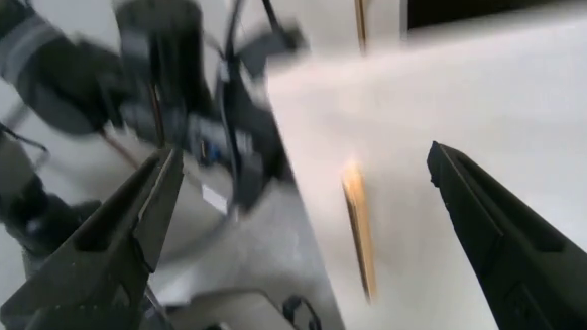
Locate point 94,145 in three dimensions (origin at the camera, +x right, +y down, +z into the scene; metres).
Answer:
(-0.438, -0.042, 0.709)

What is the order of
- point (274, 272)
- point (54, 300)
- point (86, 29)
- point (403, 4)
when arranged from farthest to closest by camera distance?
point (274, 272) > point (86, 29) > point (403, 4) > point (54, 300)

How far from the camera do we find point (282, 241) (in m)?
0.963

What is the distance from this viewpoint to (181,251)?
0.977m

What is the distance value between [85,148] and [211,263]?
489 mm

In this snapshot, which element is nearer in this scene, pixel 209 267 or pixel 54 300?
pixel 54 300

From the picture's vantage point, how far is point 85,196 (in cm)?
73.8

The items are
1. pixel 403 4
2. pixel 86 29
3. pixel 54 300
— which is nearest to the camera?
pixel 54 300

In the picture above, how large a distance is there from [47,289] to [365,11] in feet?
1.470

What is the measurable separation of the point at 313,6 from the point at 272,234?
26.58 inches

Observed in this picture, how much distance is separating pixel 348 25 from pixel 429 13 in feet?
0.341

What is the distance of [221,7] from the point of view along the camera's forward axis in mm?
703

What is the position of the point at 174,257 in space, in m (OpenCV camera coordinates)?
(-0.353, 0.276, 0.975)

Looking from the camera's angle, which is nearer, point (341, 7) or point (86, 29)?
point (341, 7)

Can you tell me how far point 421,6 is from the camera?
42.3cm

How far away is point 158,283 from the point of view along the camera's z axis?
0.988 metres

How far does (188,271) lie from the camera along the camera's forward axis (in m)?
1.003

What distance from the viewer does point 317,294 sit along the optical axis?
0.845 m

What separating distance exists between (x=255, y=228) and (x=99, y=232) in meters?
0.941

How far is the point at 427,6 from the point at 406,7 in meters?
0.025

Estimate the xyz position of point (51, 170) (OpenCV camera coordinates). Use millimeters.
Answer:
(-508, 11, 675)

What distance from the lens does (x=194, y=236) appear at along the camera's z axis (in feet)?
3.212

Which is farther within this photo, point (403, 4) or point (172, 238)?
point (172, 238)
